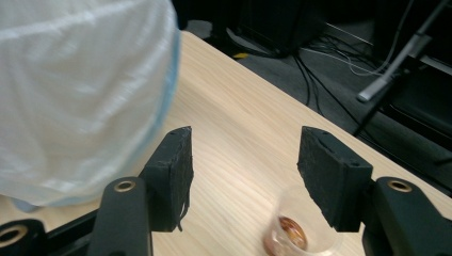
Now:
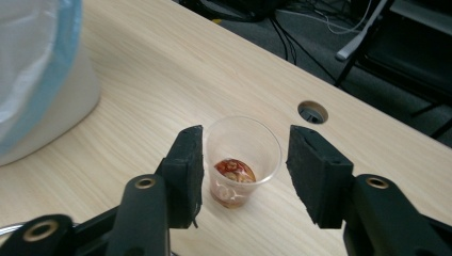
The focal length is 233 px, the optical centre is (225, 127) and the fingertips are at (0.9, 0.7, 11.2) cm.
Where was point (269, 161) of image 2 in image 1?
[326, 233]
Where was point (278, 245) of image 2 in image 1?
out of view
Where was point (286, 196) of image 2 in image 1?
out of view
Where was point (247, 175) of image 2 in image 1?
[298, 233]
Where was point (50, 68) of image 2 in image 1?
[151, 133]
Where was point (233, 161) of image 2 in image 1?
[285, 219]
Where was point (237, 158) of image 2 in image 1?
[288, 216]
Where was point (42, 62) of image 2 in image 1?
[145, 129]
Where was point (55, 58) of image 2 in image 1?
[154, 125]
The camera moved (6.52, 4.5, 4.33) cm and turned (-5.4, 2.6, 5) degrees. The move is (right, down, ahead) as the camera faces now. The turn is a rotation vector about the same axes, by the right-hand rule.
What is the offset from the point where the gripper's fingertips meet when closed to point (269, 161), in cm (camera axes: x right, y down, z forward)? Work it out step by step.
Match in image 1: (326, 233)
Lens distortion: small
Without the rotation = (326, 233) rotated by (5.4, -2.6, -5) degrees = (318, 198)
Parallax in x = 318 − 269 = 49 px
Pixels from centre = 318 − 225 = 93 px
Depth = (focal length × move right − pixels from centre × move ahead) ÷ parallax = (233 × 6.52 − 93 × 4.33) ÷ 49 = (1519.16 − 402.69) ÷ 49 = 1116.47 ÷ 49 = 22.8 cm
Right of the camera = (x − centre x) × depth ÷ focal length = (269 − 225) × 22.8 ÷ 233 = 4.3 cm
Down from the camera = (y − centre y) × depth ÷ focal length = (161 − 127) × 22.8 ÷ 233 = 3.3 cm
From the fingertips = (right, down, depth) − fingertips = (4.3, 3.3, 22.8) − (0.9, 0.7, 11.2) = (3.4, 2.6, 11.6) cm
Would closing now pinch that exact spot? no
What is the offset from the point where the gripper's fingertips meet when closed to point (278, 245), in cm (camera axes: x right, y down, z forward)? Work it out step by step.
Match in image 1: out of view, so can't triangulate
Depth ≈ 24.7 cm
Right of the camera ≈ 5.7 cm
Down from the camera ≈ 12.7 cm
From the fingertips = (right, down, depth) − fingertips = (5.7, 12.7, 24.7) − (0.9, 0.7, 11.2) = (4.8, 12.0, 13.5) cm
Would closing now pinch that exact spot? no
